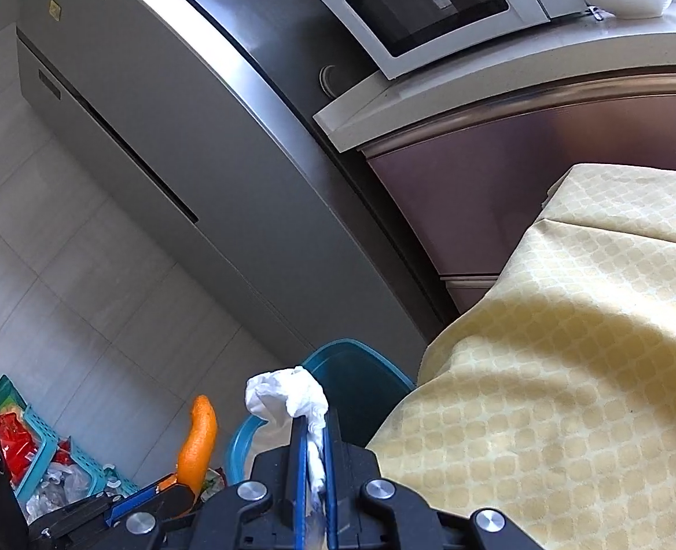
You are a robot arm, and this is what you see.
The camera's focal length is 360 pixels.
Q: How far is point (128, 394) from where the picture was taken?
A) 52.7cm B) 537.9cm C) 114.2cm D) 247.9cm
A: C) 114.2cm
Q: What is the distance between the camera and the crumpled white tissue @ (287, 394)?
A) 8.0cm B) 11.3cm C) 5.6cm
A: B) 11.3cm
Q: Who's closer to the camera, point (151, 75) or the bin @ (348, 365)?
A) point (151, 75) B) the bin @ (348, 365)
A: B) the bin @ (348, 365)
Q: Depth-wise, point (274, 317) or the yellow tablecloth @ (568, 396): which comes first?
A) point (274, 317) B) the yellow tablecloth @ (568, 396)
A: B) the yellow tablecloth @ (568, 396)
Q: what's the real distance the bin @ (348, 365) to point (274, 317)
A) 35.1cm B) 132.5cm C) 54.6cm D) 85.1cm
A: D) 85.1cm
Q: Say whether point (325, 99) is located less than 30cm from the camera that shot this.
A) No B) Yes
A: A) No
